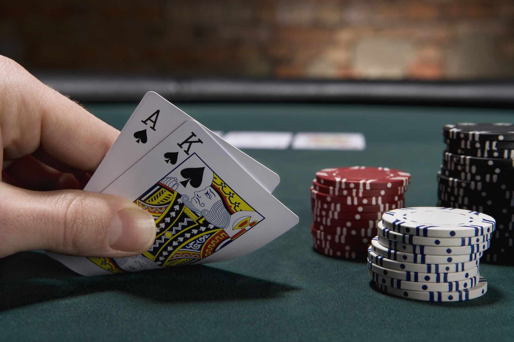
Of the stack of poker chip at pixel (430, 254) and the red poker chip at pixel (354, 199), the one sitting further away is the red poker chip.
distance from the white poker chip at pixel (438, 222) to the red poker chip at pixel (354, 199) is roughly 2 inches
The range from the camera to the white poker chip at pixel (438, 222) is 11 inches.
